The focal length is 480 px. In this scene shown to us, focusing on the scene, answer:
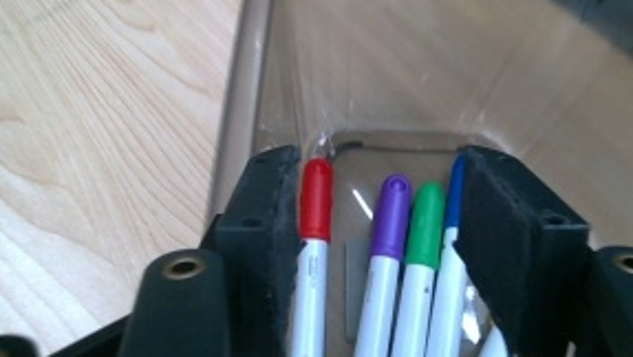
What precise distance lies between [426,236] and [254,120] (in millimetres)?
129

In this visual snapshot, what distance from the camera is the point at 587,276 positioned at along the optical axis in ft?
0.230

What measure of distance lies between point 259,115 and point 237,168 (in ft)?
0.076

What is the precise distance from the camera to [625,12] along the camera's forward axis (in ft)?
0.602

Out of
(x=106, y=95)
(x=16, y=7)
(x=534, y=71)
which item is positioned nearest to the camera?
(x=534, y=71)

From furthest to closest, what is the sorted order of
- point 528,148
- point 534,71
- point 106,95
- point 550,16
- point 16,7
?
1. point 16,7
2. point 106,95
3. point 528,148
4. point 534,71
5. point 550,16

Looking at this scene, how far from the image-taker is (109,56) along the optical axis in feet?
1.008

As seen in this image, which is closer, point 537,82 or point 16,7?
point 537,82

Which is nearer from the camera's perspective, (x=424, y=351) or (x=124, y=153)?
(x=424, y=351)

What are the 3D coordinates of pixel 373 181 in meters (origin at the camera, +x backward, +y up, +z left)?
(-0.272, -0.002, -0.033)

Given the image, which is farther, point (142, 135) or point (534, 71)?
point (142, 135)

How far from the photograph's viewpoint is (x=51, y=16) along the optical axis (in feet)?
1.050

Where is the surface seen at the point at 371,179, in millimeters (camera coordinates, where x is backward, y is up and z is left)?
(-272, 0, -32)

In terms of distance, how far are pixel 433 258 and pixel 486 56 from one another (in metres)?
0.106

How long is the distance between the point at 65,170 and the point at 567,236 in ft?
0.884

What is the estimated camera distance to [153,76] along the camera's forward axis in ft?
0.989

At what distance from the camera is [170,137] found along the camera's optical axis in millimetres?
283

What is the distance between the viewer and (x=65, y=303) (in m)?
0.242

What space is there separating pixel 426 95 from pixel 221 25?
14.8 cm

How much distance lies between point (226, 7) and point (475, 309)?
0.247 meters

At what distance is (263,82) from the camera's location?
0.483ft

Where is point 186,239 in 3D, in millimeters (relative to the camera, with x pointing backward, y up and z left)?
(-257, -31, 68)

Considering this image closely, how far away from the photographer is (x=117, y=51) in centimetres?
30.8
